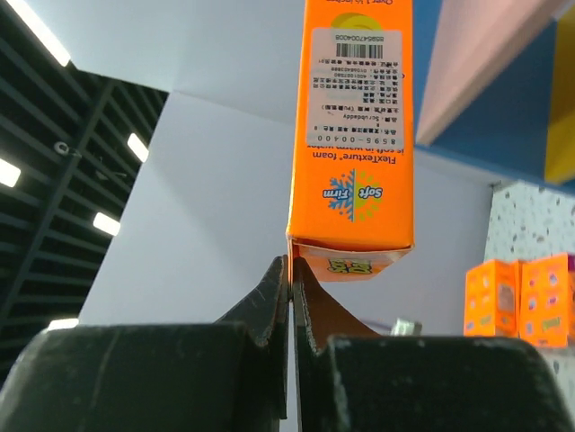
closer: the pack at (355, 135) or point (164, 199): the pack at (355, 135)
